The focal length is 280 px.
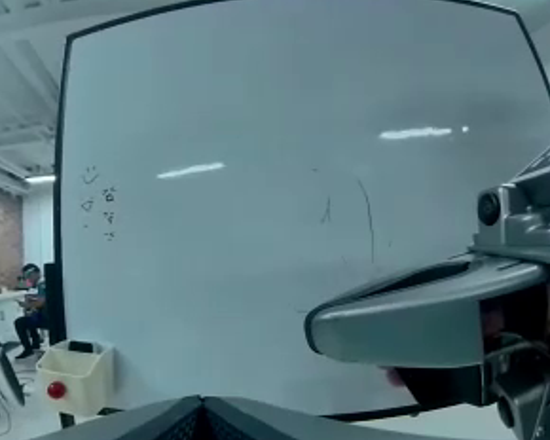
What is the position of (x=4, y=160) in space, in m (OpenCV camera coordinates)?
(-3.818, -1.000, 2.982)

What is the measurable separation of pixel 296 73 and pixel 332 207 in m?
0.273

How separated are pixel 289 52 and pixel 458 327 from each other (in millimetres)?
584

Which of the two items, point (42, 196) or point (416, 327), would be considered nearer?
point (416, 327)

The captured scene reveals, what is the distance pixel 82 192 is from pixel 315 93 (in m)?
0.501

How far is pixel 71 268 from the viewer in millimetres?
473

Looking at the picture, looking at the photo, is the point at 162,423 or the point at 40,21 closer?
the point at 162,423

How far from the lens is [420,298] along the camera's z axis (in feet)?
0.401

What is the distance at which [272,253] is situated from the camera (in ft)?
1.635

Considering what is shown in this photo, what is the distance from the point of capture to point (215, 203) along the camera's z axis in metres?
0.505

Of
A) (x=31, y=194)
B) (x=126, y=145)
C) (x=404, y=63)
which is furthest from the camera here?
(x=31, y=194)

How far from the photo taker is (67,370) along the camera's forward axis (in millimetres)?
392

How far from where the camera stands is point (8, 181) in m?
3.215

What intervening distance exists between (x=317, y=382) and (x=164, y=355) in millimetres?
287

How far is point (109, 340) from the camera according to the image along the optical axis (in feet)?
1.505

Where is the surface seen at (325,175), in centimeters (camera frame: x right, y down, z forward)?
(9.0, -8.0, 52.2)

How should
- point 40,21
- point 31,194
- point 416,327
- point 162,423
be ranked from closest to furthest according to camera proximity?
point 162,423 < point 416,327 < point 40,21 < point 31,194

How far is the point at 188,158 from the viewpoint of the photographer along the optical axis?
20.22 inches

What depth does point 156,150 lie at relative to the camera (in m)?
0.513

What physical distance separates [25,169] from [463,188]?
513.5 cm

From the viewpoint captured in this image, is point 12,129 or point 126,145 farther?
point 12,129

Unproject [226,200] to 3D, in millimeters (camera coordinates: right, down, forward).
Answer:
(-85, -37, 507)

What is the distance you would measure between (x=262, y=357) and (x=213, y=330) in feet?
0.330
